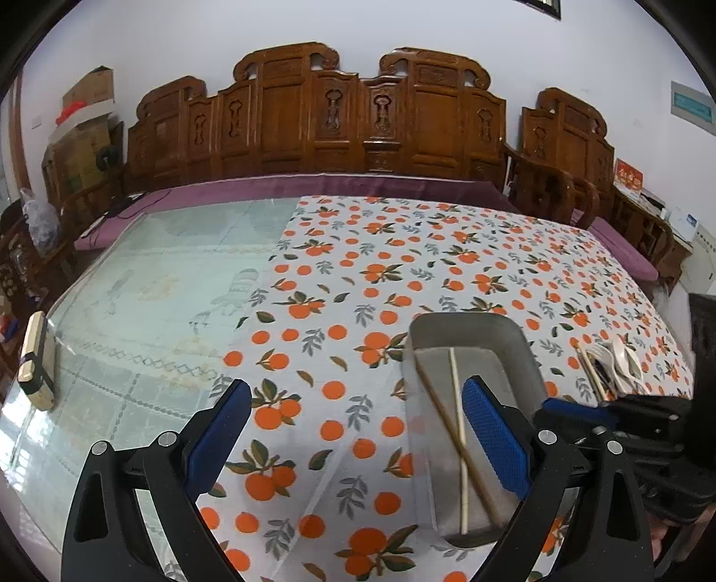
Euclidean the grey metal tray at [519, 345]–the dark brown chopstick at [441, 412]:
10.5 centimetres
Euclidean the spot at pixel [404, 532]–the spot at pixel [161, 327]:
37.9 centimetres
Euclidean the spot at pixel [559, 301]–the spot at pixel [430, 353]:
26.7 centimetres
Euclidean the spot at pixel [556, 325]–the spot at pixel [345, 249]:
35.0 centimetres
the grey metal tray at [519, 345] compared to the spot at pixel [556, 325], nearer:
the grey metal tray at [519, 345]
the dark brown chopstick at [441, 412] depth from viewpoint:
23.7 centimetres
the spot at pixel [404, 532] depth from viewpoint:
15.8 centimetres
